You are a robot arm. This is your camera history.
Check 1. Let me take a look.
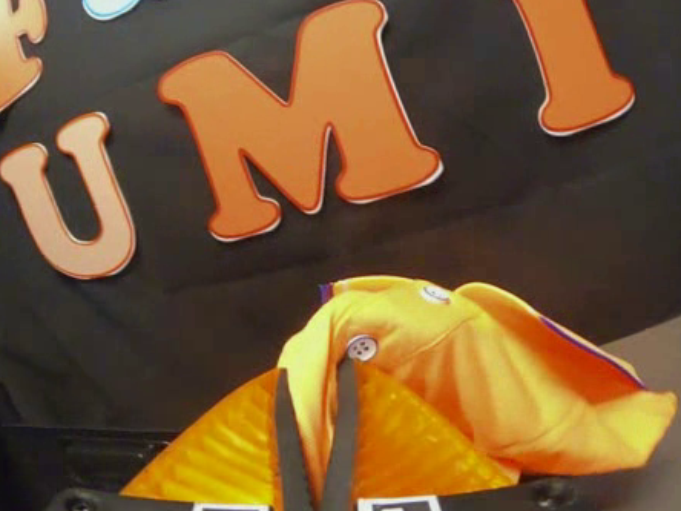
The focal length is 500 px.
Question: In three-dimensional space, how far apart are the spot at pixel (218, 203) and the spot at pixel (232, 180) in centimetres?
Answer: 5 cm

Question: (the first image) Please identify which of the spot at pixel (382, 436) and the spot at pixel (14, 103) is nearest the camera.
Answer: the spot at pixel (382, 436)

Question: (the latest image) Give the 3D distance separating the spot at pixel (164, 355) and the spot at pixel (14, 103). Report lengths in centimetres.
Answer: 62 cm

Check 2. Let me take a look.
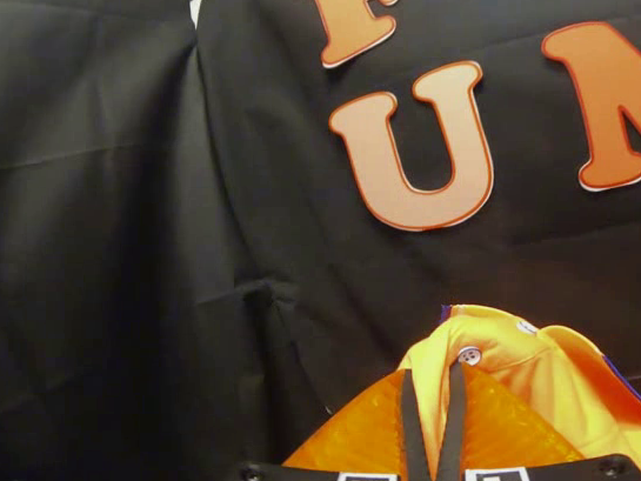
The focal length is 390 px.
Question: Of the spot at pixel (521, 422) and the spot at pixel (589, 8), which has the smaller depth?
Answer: the spot at pixel (521, 422)

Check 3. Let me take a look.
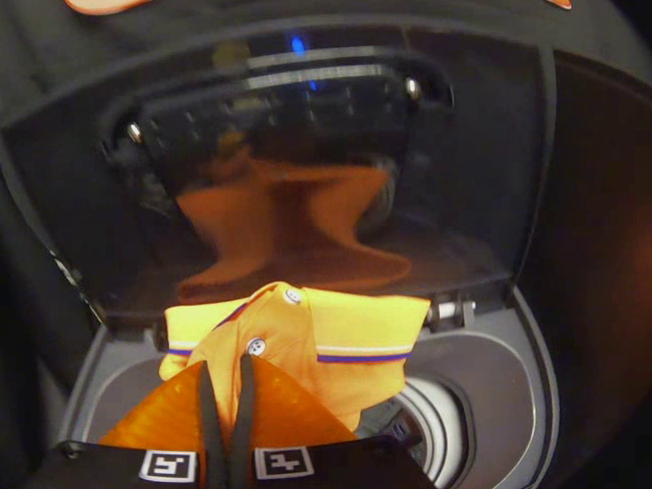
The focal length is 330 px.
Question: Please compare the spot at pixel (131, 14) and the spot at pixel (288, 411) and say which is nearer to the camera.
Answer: the spot at pixel (288, 411)

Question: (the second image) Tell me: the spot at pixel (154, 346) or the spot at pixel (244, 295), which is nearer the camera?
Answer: the spot at pixel (154, 346)

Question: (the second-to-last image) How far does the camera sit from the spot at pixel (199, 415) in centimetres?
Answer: 71 cm

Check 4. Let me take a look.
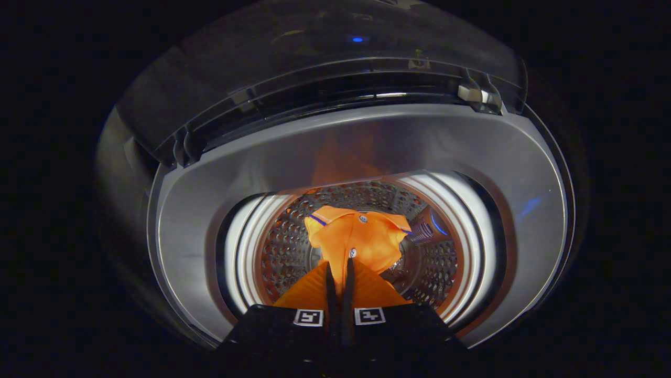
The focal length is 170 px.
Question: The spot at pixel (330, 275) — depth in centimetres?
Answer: 12 cm

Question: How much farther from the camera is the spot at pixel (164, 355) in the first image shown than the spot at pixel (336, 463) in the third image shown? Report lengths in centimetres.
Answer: 78 cm

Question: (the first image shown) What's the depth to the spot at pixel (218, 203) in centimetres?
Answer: 73 cm

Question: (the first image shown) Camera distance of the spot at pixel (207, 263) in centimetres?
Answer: 77 cm

